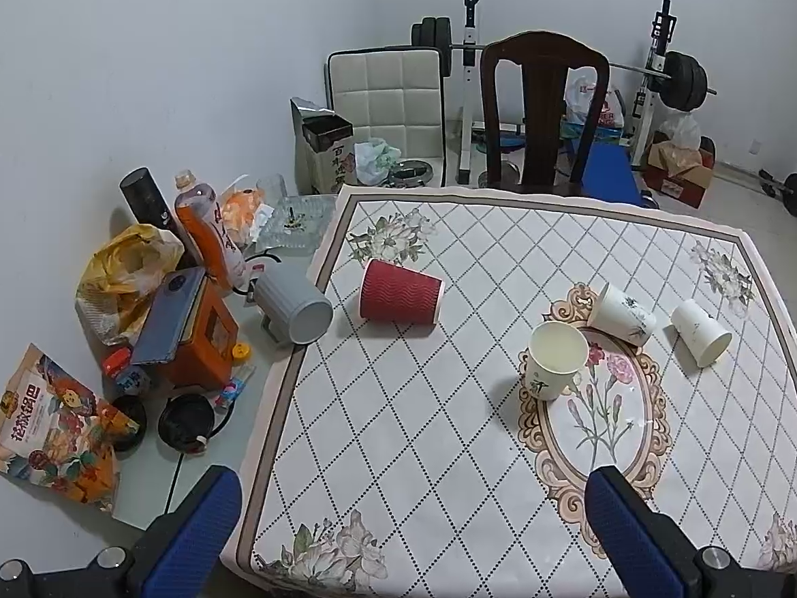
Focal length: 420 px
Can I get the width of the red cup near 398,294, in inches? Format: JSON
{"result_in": 2.9}

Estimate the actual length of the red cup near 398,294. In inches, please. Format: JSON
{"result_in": 4.3}

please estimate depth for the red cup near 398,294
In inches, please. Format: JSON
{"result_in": 22.0}

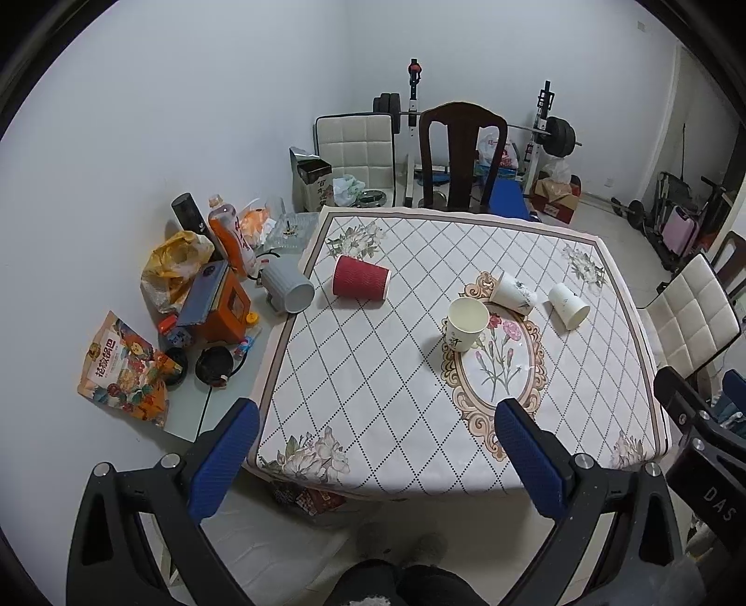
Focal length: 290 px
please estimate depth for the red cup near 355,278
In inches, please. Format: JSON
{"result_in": 21.9}

